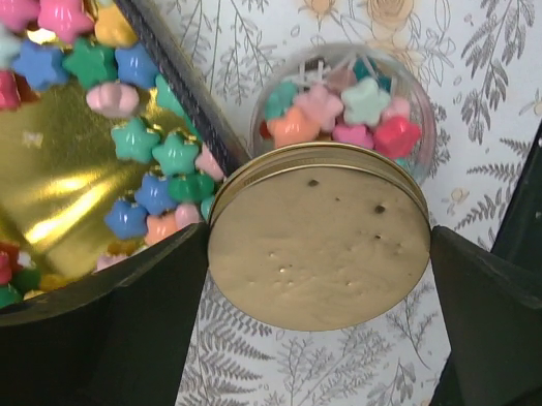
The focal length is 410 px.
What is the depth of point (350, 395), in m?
0.302
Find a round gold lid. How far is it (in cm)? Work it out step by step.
Position in the image: (319, 249)
Opposite edges: (209, 237), (429, 237)
Apparent span = 429 - 209 = 220 px
Physical span: about 7.8 cm
Depth = focal length * physical span / apparent span = 410 * 7.8 / 220 = 14.5 cm
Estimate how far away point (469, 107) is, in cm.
24.3
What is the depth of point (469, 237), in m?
0.271
